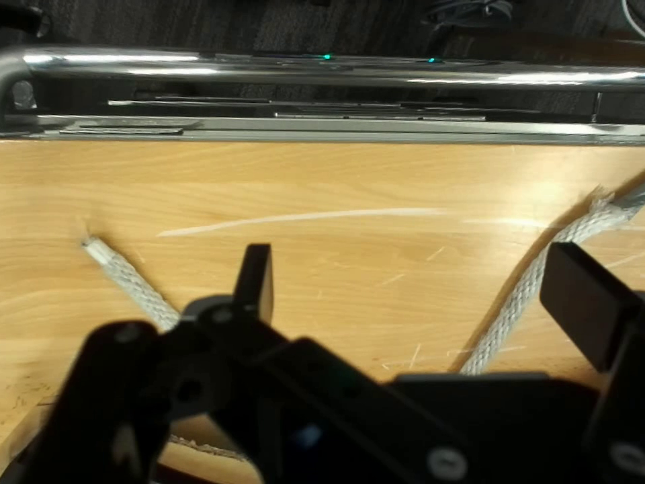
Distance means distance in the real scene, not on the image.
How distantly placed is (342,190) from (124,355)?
0.309 metres

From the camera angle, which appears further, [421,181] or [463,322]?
[463,322]

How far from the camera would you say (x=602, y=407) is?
75mm

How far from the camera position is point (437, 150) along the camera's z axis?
15.44 inches

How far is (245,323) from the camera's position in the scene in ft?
0.363

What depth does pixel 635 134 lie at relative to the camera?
0.419 m

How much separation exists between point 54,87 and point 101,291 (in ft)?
0.561

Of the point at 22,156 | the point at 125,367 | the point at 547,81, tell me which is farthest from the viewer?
the point at 547,81

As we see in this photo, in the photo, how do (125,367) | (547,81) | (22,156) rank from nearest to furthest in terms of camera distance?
1. (125,367)
2. (22,156)
3. (547,81)

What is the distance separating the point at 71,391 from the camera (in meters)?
0.090

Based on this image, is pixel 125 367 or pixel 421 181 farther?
pixel 421 181

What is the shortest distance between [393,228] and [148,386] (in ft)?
1.084

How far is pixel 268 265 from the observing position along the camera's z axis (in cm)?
13.9

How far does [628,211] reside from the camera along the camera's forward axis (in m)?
0.419

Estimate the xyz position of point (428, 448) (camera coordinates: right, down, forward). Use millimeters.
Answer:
(15, 29, 68)

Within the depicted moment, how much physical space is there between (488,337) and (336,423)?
402 mm

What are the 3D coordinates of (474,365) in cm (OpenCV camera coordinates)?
(14.0, 11.4, 45.2)

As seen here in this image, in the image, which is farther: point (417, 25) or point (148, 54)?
point (417, 25)

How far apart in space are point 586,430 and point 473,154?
0.348m

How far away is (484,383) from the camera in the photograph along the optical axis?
0.094 m

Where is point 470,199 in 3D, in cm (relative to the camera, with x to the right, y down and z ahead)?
(12.3, -3.5, 40.7)

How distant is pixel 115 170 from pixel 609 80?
1.343ft

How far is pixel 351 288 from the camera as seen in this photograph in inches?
16.64
